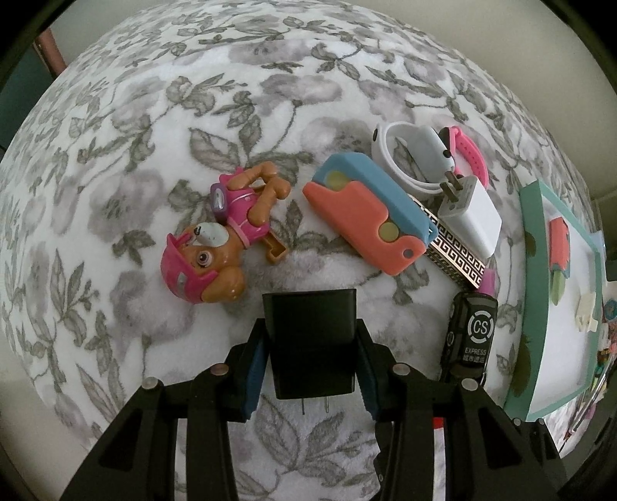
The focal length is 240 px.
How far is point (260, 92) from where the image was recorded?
0.151 m

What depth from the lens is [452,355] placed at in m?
0.116

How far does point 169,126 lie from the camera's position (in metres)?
0.138

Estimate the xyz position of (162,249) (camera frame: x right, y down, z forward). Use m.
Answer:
(-0.087, -0.009, 0.124)

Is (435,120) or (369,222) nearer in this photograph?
(369,222)

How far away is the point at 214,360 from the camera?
11.7cm

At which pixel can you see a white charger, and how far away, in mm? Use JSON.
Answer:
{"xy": [469, 215], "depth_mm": 114}

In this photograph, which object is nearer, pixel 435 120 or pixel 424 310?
pixel 424 310

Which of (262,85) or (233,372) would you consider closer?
(233,372)

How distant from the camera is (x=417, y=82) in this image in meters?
0.174

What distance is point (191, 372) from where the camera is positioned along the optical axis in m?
0.114

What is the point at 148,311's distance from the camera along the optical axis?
0.117m

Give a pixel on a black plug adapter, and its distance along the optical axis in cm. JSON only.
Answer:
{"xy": [311, 338], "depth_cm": 9.8}

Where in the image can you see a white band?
[405,153]

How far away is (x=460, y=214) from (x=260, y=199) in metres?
0.113

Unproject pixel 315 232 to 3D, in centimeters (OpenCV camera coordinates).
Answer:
(0.5, -1.9, 13.6)

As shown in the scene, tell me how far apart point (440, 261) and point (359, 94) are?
150mm

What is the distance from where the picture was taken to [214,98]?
0.478 ft

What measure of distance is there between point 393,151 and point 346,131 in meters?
0.037

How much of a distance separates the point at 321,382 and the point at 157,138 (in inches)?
7.74
